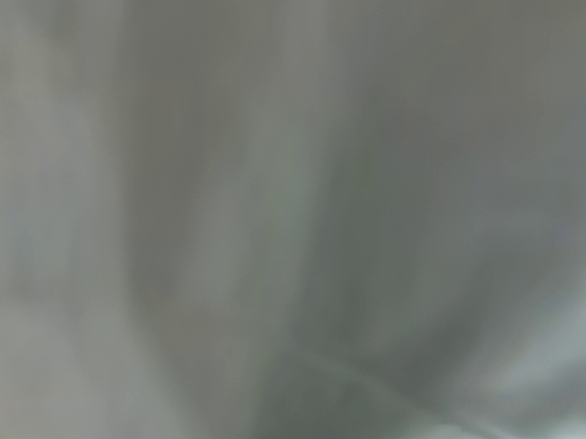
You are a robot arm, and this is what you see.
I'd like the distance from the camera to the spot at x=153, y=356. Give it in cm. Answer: 9.5cm
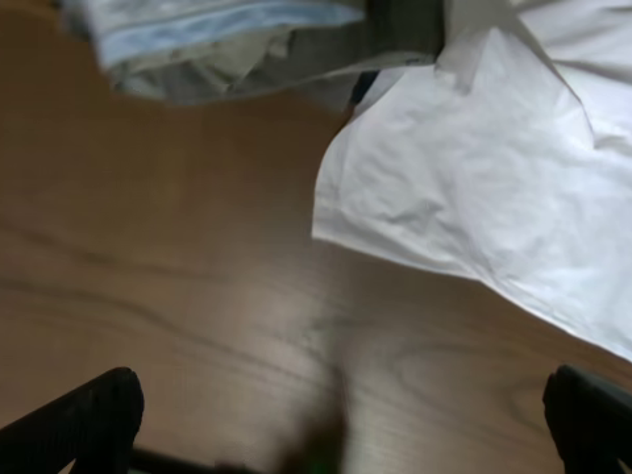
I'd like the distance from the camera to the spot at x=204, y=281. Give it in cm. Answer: 40.6cm
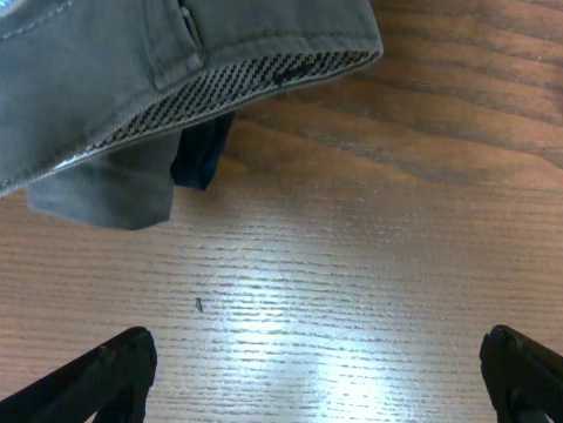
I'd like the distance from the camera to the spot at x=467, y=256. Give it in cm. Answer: 16.8cm
